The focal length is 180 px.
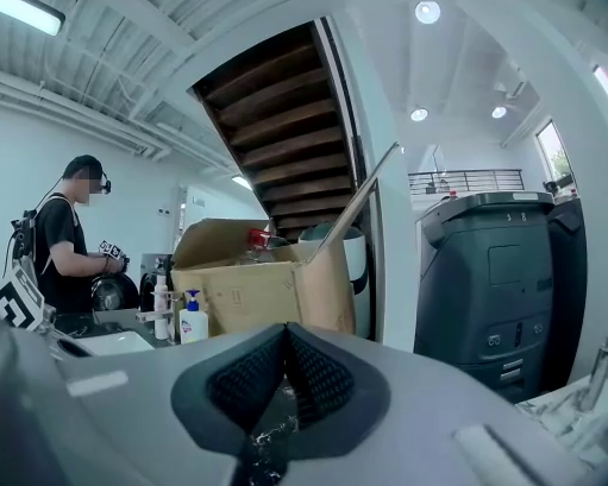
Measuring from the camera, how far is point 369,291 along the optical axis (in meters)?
1.297

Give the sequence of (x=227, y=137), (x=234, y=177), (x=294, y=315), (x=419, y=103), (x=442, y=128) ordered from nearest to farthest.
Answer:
1. (x=294, y=315)
2. (x=227, y=137)
3. (x=234, y=177)
4. (x=419, y=103)
5. (x=442, y=128)

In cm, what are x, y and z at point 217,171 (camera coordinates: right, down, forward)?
(-144.9, -120.7, 268.9)

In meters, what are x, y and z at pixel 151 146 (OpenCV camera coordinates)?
(-1.910, -1.227, 1.645)

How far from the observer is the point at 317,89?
1225mm

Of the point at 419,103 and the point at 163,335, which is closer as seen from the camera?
the point at 163,335

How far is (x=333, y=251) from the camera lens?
54.1 centimetres

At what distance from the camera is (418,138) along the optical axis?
442.3cm

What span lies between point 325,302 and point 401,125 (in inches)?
240.00

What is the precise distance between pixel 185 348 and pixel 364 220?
223.9 cm

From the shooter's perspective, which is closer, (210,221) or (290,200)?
(210,221)

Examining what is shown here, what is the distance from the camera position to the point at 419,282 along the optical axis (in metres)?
0.743

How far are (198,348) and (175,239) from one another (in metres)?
2.910

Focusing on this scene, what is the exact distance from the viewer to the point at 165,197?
7.100 ft

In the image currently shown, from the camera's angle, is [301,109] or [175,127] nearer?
[301,109]

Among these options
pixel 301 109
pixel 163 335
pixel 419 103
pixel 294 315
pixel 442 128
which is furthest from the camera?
pixel 442 128

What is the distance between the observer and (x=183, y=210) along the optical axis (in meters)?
2.391

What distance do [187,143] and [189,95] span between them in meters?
0.780

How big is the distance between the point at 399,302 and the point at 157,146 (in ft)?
9.063

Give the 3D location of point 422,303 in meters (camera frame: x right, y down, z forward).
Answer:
(0.510, 0.259, 0.684)

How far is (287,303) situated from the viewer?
0.339 meters

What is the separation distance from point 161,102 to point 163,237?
176.2cm

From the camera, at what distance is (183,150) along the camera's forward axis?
6.397 ft
